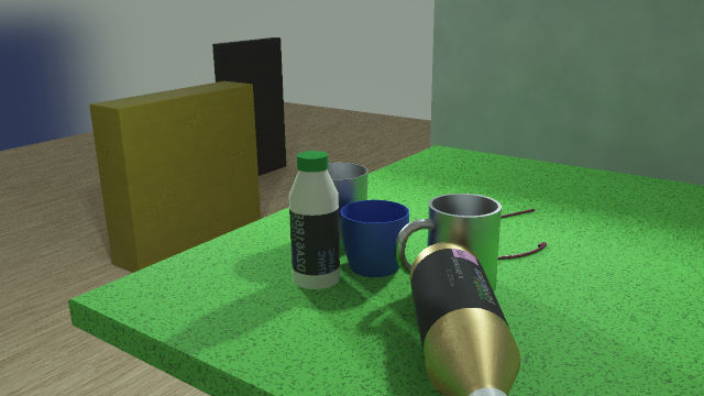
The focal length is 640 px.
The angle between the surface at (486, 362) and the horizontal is 28 degrees.
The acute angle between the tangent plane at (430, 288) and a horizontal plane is 45 degrees.
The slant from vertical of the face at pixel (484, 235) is 0 degrees.
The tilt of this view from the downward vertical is 71 degrees.
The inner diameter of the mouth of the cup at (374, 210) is 7 cm.
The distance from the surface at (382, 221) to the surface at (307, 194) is 12 cm.
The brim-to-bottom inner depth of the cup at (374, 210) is 6 cm.
